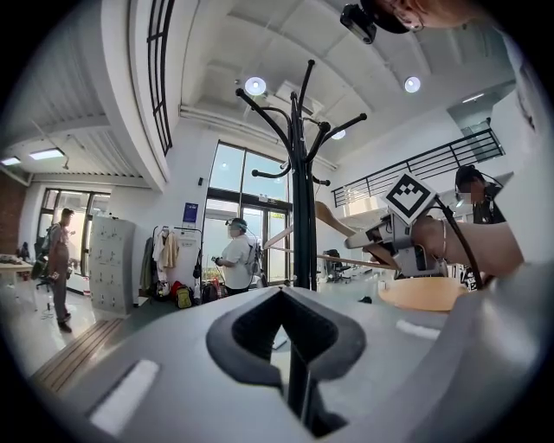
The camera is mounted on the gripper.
Calculate the distance from the surface at 271,183 to the surface at 184,118. Report lengths in feet.
Roughly 11.3 ft
Calculate the distance from the surface at 207,165 to the surface at 159,222. Report lengths in feet.
Roughly 6.2 ft
Calculate the distance from the surface at 194,157 to the surface at 298,146. Report lengths in feet.
Roughly 12.4 ft
Work out how far the surface at 168,285 is from the camera's viewpoint. Report lengths in feet.
Roughly 6.4 ft
